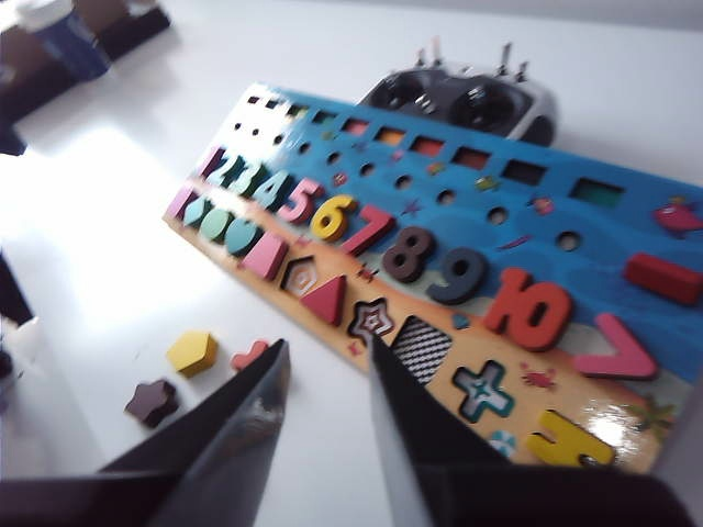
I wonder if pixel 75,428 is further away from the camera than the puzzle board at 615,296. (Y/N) Y.
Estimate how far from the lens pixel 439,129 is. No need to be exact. ~36 cm.
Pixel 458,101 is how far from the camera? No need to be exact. ~39 cm.
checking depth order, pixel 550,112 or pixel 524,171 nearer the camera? Pixel 524,171.
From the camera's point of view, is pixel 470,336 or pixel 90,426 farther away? Pixel 90,426.
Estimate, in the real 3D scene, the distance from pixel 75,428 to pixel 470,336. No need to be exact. ~28 cm.
